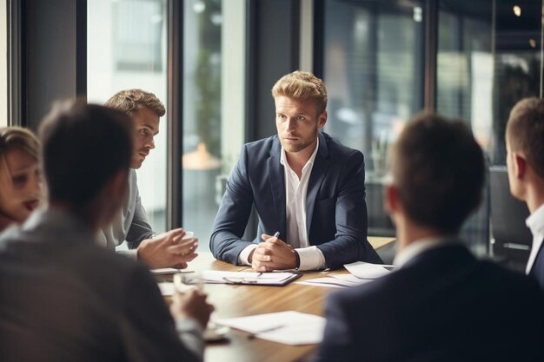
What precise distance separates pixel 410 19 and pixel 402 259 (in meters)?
6.46

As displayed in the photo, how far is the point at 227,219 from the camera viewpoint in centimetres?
355

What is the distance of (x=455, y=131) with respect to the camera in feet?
5.16

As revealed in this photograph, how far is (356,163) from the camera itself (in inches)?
142

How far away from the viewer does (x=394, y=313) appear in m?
1.42

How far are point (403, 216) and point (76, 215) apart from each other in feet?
2.16

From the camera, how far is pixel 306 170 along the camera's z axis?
361 cm

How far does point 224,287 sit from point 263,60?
152 inches

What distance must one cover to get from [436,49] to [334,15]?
1.13 metres

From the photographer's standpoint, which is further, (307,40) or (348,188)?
(307,40)

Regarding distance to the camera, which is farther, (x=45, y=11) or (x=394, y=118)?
(x=394, y=118)

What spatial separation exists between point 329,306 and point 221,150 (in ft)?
15.0

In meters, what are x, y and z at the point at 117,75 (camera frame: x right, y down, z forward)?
(-0.93, -0.64, 4.59)

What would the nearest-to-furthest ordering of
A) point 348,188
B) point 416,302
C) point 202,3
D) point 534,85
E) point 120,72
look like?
point 416,302 < point 348,188 < point 120,72 < point 202,3 < point 534,85

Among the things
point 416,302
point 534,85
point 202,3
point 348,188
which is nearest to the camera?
point 416,302

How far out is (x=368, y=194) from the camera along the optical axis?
7586 mm

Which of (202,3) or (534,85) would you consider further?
(534,85)

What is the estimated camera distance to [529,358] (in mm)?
1486

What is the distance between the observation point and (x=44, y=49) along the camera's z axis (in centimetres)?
383

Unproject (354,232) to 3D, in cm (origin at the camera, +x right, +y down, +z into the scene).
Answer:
(37, 23, 338)

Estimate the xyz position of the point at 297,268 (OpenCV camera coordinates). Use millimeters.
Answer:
(104, 358, 3092)

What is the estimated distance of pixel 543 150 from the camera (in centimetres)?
228

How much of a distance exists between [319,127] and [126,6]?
171 centimetres
